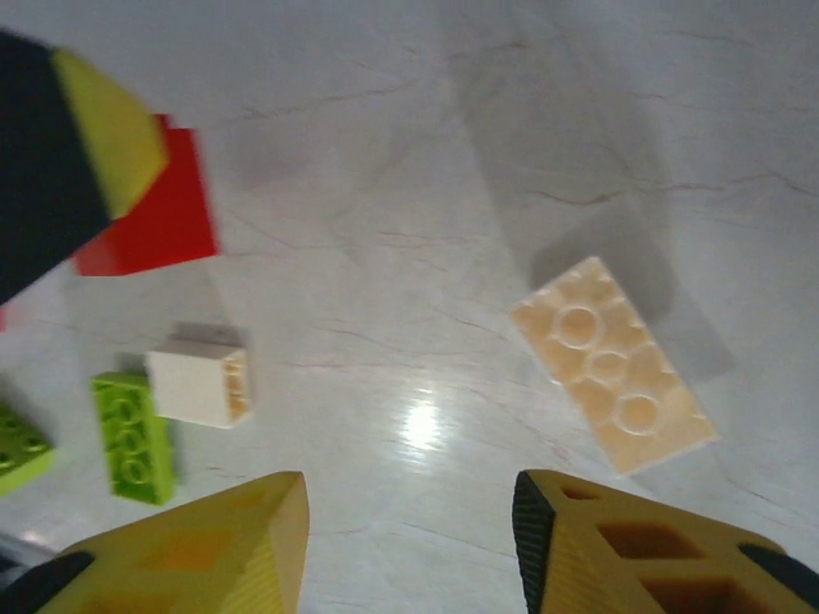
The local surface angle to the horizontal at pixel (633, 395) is 3 deg.
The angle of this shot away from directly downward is 23 deg.
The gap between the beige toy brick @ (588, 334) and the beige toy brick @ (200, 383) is 11.7 cm.
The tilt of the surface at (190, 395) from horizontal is 1 deg.
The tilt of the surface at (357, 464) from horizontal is 0 deg.
